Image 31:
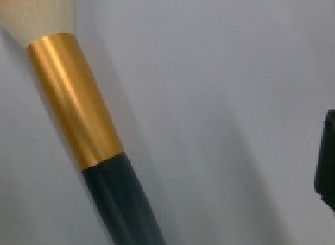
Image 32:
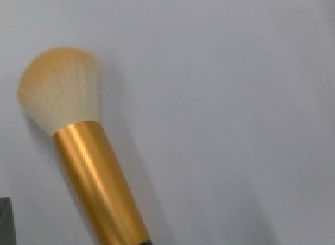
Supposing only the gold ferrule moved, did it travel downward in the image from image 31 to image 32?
yes
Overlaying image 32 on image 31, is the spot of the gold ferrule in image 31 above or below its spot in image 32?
above
